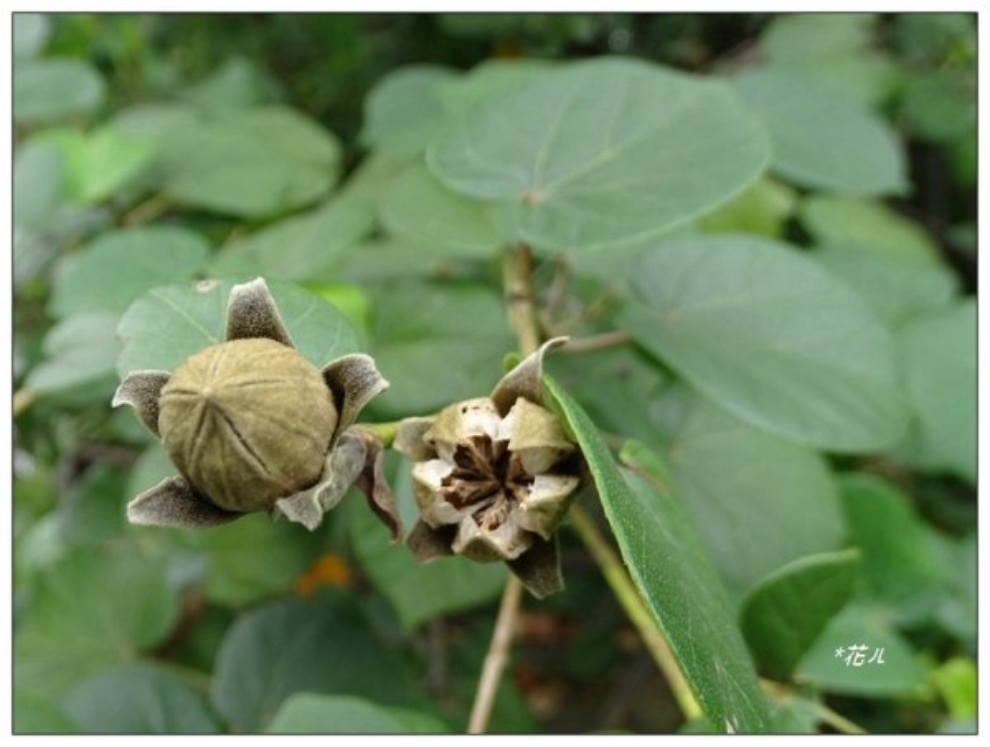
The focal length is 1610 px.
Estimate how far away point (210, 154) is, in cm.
37.4
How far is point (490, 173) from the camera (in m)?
0.28
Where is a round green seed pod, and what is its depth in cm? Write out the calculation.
Location: (248, 422)
Edge pixels: (160, 398), (329, 447)
Size in the image = sqrt((329 - 160)^2 + (447 - 398)^2) = 176 px
Physical size ≈ 2.0 cm
Distance = focal length * physical size / size in the image = 1610 * 2.0 / 176 = 18.3 cm
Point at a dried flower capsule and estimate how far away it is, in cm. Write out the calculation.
Location: (256, 427)
Edge pixels: (114, 404), (378, 444)
Size in the image = sqrt((378 - 114)^2 + (444 - 404)^2) = 267 px
Physical size ≈ 3.2 cm
Distance = focal length * physical size / size in the image = 1610 * 3.2 / 267 = 19.3 cm
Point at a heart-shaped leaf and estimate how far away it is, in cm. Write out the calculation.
Location: (603, 154)
Edge pixels: (428, 164), (764, 144)
Size in the image = sqrt((764 - 428)^2 + (164 - 144)^2) = 337 px
Physical size ≈ 5.8 cm
Distance = focal length * physical size / size in the image = 1610 * 5.8 / 337 = 27.7 cm
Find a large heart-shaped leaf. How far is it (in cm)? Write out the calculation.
Location: (674, 576)
Edge pixels: (548, 378), (753, 731)
Size in the image = sqrt((753 - 548)^2 + (731 - 378)^2) = 408 px
Physical size ≈ 4.9 cm
Distance = focal length * physical size / size in the image = 1610 * 4.9 / 408 = 19.3 cm
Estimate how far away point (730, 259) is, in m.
0.29
